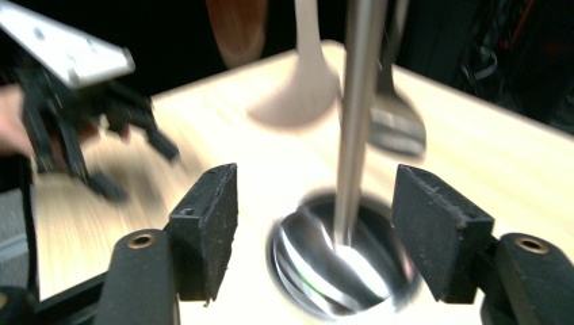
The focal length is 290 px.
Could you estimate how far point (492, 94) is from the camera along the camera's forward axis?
1.565m

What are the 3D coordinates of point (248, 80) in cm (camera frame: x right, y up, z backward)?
(-7.0, 15.5, -54.9)

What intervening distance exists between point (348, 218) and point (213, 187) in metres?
0.185

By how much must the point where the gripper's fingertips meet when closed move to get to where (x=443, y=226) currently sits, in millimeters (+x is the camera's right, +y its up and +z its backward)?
(30, -8, 39)

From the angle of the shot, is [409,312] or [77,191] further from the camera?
[77,191]

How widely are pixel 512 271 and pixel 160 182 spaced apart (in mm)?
366

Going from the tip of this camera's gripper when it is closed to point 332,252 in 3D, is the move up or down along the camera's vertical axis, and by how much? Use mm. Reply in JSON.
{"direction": "down", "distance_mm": 73}

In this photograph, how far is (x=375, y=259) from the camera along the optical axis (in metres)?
0.261

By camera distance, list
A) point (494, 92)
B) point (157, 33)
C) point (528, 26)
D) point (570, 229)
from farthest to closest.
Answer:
point (494, 92) > point (528, 26) > point (157, 33) > point (570, 229)

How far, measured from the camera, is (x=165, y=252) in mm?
60

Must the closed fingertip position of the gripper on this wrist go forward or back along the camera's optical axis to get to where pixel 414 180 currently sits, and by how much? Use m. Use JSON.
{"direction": "back", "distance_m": 0.025}

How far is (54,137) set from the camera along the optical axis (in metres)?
0.262

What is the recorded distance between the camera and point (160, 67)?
1043mm

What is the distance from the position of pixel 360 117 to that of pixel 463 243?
0.117 metres

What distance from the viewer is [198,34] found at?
1053 mm

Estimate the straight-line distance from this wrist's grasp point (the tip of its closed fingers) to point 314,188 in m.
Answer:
0.230

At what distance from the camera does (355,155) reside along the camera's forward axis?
19.5cm

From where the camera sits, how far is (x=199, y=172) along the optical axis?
373 mm

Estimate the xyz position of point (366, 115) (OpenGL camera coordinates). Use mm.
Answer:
(48, 29, -176)

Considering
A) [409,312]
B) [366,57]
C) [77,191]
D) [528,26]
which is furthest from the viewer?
[528,26]

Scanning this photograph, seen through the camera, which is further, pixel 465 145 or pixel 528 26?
pixel 528 26

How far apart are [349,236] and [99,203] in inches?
11.43

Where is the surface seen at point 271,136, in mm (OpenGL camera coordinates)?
(-20, 39, -418)

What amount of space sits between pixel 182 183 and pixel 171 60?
84.4 cm

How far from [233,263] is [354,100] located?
0.631ft

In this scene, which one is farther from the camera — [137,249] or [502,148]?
[502,148]

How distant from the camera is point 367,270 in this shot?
0.255 metres
